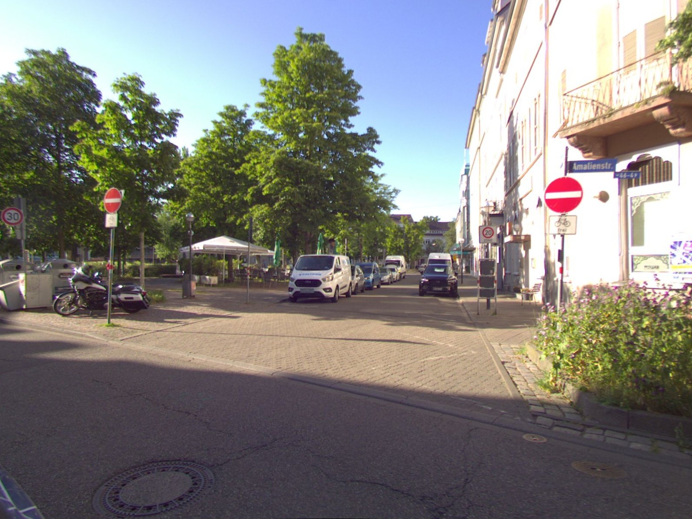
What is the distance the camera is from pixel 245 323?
34.7 feet

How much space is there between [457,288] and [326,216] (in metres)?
10.2

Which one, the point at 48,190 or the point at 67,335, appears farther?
the point at 48,190

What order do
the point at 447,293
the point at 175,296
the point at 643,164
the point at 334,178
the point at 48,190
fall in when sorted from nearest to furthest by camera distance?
the point at 643,164 → the point at 175,296 → the point at 48,190 → the point at 447,293 → the point at 334,178

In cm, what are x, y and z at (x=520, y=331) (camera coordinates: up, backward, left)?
(-150, -935, -372)

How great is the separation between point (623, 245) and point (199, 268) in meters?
21.9

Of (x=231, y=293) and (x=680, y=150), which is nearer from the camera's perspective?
(x=680, y=150)

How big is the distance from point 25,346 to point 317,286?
10127 millimetres

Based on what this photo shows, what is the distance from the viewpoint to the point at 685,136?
30.9ft

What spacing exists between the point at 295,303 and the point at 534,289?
32.7 ft

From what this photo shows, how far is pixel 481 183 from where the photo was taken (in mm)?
43263

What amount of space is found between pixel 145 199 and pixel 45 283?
162 inches

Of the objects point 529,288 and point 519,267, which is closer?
point 529,288

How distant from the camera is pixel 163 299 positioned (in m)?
15.0

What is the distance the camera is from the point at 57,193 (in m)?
17.4

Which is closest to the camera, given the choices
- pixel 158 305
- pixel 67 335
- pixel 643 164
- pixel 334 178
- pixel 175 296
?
pixel 643 164

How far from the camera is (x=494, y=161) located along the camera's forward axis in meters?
30.0

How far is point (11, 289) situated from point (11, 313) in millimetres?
1133

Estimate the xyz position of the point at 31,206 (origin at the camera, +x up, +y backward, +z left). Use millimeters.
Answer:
(2168, -17606, 13106)

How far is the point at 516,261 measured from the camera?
22843mm

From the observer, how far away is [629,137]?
10.6m

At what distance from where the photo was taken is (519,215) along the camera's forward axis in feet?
74.6

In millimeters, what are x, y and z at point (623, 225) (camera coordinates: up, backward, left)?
(815, -10806, -6814)
